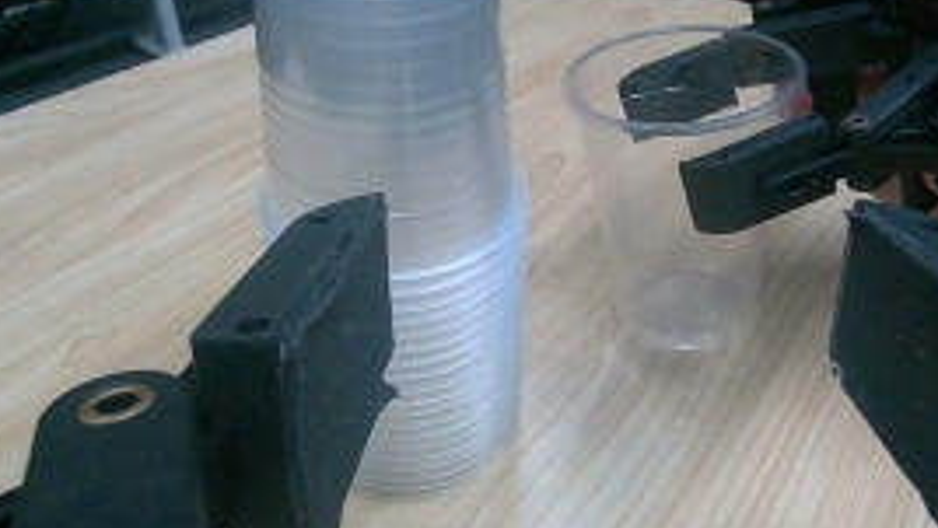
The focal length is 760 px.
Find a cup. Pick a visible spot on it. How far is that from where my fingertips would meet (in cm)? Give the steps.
Where the fingertips would meet: pixel (610, 278), depth ≈ 11.4 cm
Cup: pixel (687, 274), depth ≈ 23.8 cm
Ahead = object depth - fingertip depth = 23.8 - 11.4 = 12.4 cm
Right of the fingertips ≈ 3.5 cm
Down from the fingertips ≈ 0.7 cm
Total distance = √(ahead² + right² + down²) = √(12.4² + 3.5² + 0.7²) = 12.9 cm
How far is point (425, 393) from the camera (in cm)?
20.3
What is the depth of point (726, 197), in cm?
20.2
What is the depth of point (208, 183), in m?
0.36
